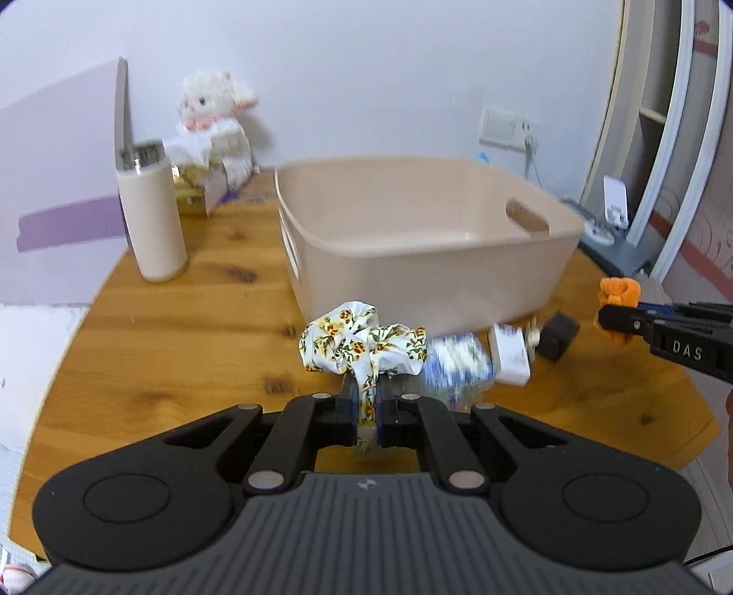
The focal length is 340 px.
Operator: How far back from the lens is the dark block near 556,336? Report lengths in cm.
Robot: About 29.2 cm.
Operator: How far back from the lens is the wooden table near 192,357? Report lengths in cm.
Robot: About 27.4 cm.
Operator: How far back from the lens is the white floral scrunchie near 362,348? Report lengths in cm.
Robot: About 14.8 cm.
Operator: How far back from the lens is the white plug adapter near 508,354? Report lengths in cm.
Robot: About 29.0 cm.
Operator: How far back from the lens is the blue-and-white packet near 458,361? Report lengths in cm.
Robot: About 26.9 cm.
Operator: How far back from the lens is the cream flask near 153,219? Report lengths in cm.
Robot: About 30.6 cm.
